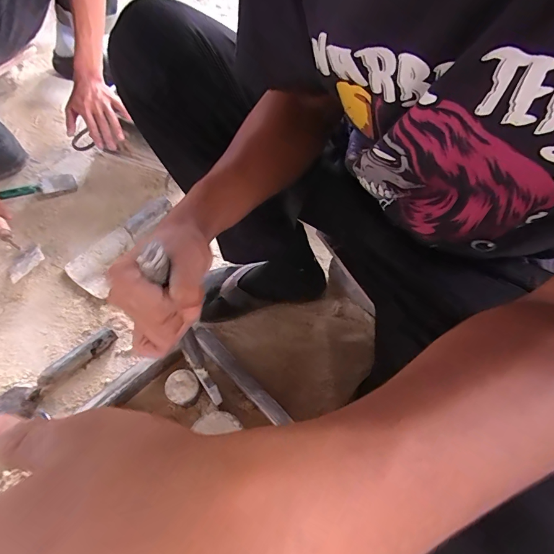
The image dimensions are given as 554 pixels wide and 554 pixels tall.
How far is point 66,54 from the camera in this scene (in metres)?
0.99

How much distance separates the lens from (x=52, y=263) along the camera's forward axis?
0.70 metres

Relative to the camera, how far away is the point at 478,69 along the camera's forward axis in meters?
0.18

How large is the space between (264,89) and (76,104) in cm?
53.0

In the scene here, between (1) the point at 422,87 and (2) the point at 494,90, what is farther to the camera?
(1) the point at 422,87

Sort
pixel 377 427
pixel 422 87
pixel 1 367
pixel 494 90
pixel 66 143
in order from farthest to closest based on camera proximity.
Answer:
1. pixel 66 143
2. pixel 1 367
3. pixel 422 87
4. pixel 494 90
5. pixel 377 427

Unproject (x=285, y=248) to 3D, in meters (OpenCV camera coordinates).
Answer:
(0.015, -0.047, 0.599)

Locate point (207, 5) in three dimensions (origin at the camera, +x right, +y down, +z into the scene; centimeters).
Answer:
(-28.1, -110.5, 145.4)

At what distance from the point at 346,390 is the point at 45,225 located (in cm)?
69.0

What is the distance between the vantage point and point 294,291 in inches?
24.63

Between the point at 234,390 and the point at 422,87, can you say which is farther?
the point at 234,390

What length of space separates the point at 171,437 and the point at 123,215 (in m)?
0.75

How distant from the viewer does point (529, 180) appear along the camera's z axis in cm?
19.8

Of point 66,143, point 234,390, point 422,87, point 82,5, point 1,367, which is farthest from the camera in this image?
point 66,143

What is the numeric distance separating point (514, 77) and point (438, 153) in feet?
0.20

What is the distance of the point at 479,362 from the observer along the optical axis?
0.15 meters

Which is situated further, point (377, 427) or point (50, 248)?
point (50, 248)

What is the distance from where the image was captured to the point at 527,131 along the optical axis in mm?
177

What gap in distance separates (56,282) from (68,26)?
71.5 centimetres

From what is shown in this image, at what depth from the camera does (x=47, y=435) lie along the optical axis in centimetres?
13.3

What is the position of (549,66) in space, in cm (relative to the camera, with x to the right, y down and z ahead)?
(11.6, -9.0, 15.3)

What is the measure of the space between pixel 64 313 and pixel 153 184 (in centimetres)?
34.9

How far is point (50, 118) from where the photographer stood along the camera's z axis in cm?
93.5
